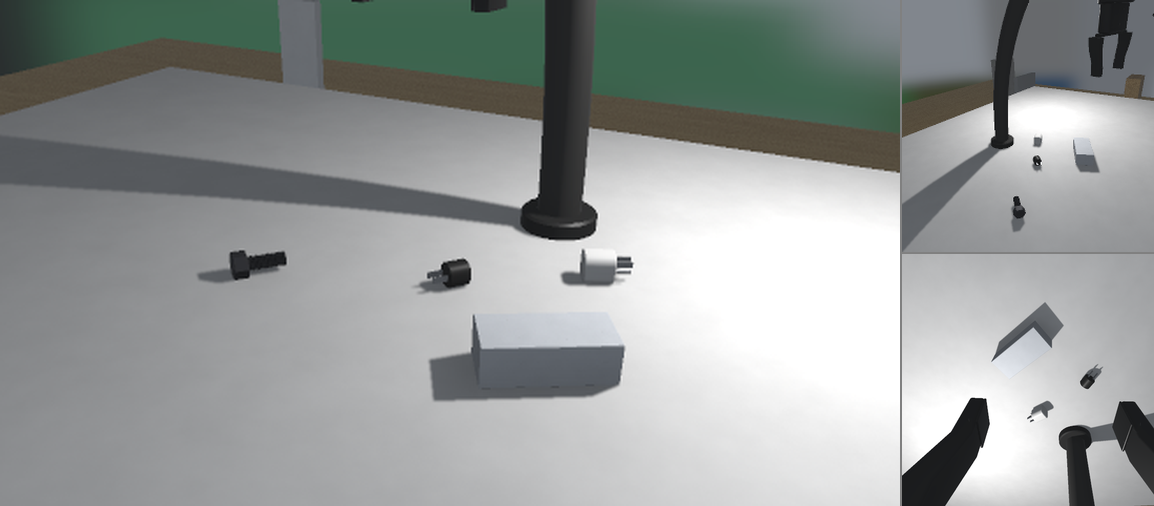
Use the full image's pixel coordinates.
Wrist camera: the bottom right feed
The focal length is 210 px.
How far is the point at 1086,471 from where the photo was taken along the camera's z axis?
46.5 centimetres

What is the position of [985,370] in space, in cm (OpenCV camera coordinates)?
(-9.8, -2.1, 49.1)

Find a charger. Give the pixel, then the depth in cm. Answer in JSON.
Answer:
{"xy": [1038, 414], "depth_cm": 50.9}

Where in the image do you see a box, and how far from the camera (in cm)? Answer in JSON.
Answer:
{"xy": [1022, 350], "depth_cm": 40.8}

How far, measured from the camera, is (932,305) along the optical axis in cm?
41.8

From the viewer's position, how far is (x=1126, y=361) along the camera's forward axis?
0.439 meters

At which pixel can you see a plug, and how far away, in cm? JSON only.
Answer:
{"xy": [1087, 380], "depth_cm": 44.7}

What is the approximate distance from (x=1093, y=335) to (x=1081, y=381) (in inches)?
4.05

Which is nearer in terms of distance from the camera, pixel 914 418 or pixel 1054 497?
pixel 914 418

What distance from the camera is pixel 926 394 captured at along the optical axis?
55.2 cm

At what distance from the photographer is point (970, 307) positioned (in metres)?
0.412

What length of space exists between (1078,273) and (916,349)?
0.378m

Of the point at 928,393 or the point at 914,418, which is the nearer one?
the point at 928,393

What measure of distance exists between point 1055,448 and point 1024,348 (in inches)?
13.92

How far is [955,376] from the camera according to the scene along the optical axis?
0.509 metres

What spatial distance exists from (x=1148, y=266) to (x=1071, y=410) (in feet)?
1.117

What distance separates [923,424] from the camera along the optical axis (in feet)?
2.035

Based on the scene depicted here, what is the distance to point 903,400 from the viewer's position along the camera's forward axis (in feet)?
1.881

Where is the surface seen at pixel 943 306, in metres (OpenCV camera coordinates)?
(-0.165, -0.146, 0.416)
